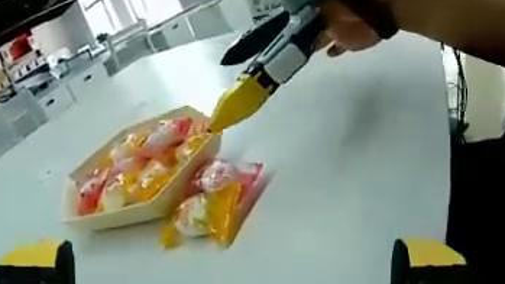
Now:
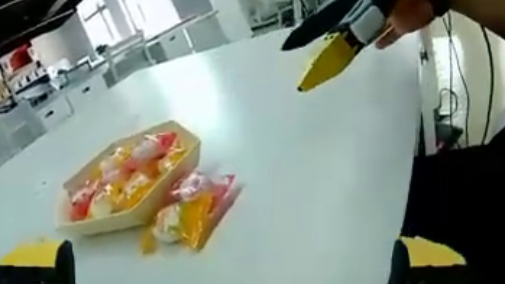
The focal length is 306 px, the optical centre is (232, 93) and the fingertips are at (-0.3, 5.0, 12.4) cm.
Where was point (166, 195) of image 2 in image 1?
[188, 184]
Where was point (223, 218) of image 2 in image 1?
[252, 209]
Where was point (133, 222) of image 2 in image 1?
[151, 215]
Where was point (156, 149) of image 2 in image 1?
[173, 136]
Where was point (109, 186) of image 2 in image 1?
[121, 175]
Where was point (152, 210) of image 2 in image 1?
[172, 202]
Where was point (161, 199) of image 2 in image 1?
[182, 189]
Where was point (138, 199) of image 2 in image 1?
[156, 189]
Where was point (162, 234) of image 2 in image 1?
[187, 227]
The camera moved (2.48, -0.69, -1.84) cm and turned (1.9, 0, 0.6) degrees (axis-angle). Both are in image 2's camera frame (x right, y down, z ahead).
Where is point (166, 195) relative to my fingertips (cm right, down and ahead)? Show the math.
In image 1: (188, 184)
Lens distortion: too large to triangulate
Estimated depth ≈ 28.2 cm
Right of the camera ≈ -6.4 cm
Down from the camera ≈ 9.9 cm
Offset = (right, down, depth) - fingertips = (-6.4, 9.9, 28.2) - (-0.3, 5.0, 12.4) = (-6.1, 4.9, 15.8) cm
Between the fingers? no
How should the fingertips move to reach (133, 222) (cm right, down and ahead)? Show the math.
In image 1: (151, 215)
Lens distortion: too large to triangulate
Estimated depth ≈ 26.2 cm
Right of the camera ≈ -9.4 cm
Down from the camera ≈ 12.3 cm
Offset = (right, down, depth) - fingertips = (-9.4, 12.3, 26.2) - (-0.3, 5.0, 12.4) = (-9.1, 7.3, 13.8) cm
Between the fingers? no
